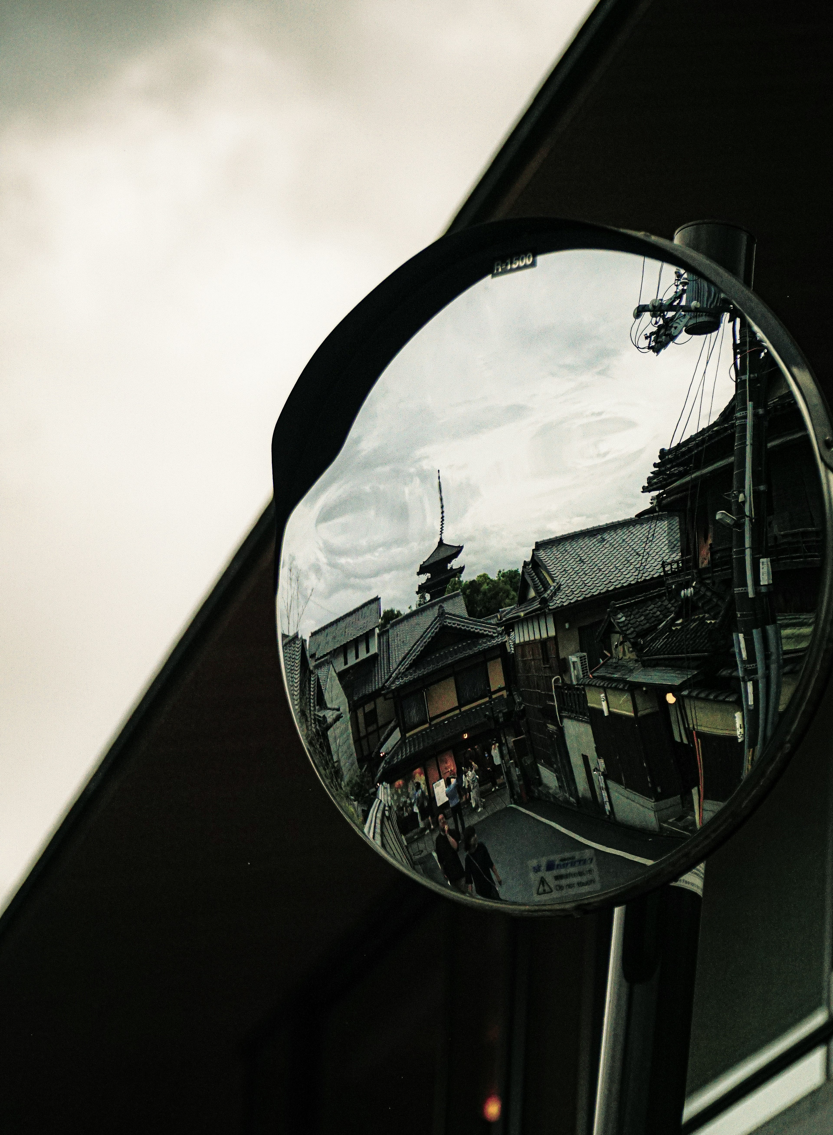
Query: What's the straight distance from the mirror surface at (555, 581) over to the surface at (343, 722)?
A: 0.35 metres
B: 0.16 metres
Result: A
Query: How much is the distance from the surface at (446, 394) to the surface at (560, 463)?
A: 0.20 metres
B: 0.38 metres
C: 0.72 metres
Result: A
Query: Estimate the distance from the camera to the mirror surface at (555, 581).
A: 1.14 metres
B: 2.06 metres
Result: A
